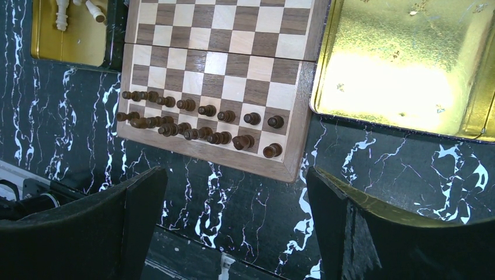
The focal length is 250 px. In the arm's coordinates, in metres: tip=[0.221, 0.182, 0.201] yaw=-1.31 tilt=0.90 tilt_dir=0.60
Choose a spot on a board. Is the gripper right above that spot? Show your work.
Board: pixel (270, 28)
Going straight down, the gripper lands at: (293, 152)
Error right in the picture ≈ -0.027 m
Error up in the picture ≈ 0.147 m
Picture right, in the arm's axes = (cos(yaw), sin(yaw)) = (cos(-1.31), sin(-1.31)) = (0.258, -0.966)
Picture up, in the arm's axes = (-sin(yaw), cos(yaw)) = (0.966, 0.258)
Move = error right * picture right + error up * picture up = -0.027 * (0.258, -0.966) + 0.147 * (0.966, 0.258) = (0.135, 0.064) m
New position = tip + move = (0.221, 0.182) + (0.135, 0.064) = (0.356, 0.246) m
Distance to move = sqrt(0.135^2 + 0.064^2) = 0.149 m
Lined up (within 0.02 m)? 0.149 >= 0.02, so no
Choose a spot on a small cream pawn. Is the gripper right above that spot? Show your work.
Small cream pawn: pixel (98, 17)
Going straight down, the gripper lands at: (293, 152)
Error right in the picture ≈ -0.319 m
Error up in the picture ≈ 0.212 m
Picture right, in the arm's axes = (cos(yaw), sin(yaw)) = (cos(-1.31), sin(-1.31)) = (0.258, -0.966)
Picture up, in the arm's axes = (-sin(yaw), cos(yaw)) = (0.966, 0.258)
Move = error right * picture right + error up * picture up = -0.319 * (0.258, -0.966) + 0.212 * (0.966, 0.258) = (0.122, 0.363) m
New position = tip + move = (0.221, 0.182) + (0.122, 0.363) = (0.343, 0.545) m
Distance to move = sqrt(0.122^2 + 0.363^2) = 0.383 m
Lined up (within 0.02 m)? 0.383 >= 0.02, so no
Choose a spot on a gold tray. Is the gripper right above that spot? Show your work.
Gold tray: pixel (406, 69)
Going straight down, the gripper lands at: (293, 152)
Error right in the picture ≈ 0.118 m
Error up in the picture ≈ 0.091 m
Picture right, in the arm's axes = (cos(yaw), sin(yaw)) = (cos(-1.31), sin(-1.31)) = (0.258, -0.966)
Picture up, in the arm's axes = (-sin(yaw), cos(yaw)) = (0.966, 0.258)
Move = error right * picture right + error up * picture up = 0.118 * (0.258, -0.966) + 0.091 * (0.966, 0.258) = (0.118, -0.091) m
New position = tip + move = (0.221, 0.182) + (0.118, -0.091) = (0.339, 0.091) m
Distance to move = sqrt(0.118^2 + (-0.091)^2) = 0.149 m
Lined up (within 0.02 m)? 0.149 >= 0.02, so no
